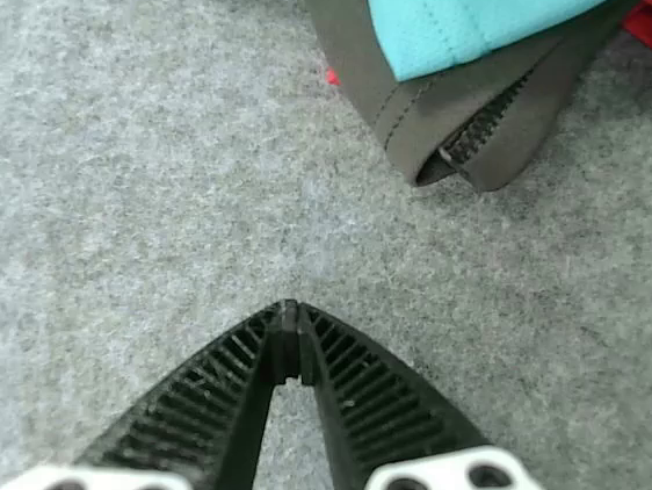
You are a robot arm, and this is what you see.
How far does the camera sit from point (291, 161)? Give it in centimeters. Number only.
14.4
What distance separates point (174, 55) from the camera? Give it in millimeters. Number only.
150
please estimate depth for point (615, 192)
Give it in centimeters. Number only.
13.6
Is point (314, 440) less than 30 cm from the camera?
Yes
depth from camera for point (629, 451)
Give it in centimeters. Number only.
12.9
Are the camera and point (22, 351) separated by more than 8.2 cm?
Yes
